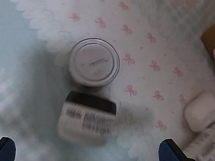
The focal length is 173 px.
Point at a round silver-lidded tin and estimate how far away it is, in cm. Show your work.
Pixel: (93, 62)
Edge pixels: (68, 62), (119, 62)
Span in pixels = 119 − 68 = 51 px
Real span ≈ 5.2 cm
Depth = focal length × real span ÷ span in pixels = 173 × 5.2 ÷ 51 = 17.6 cm
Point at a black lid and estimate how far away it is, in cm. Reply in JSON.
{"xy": [91, 102], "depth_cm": 15.7}
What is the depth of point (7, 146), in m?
0.095
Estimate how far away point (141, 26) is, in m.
0.220
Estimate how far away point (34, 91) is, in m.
0.198
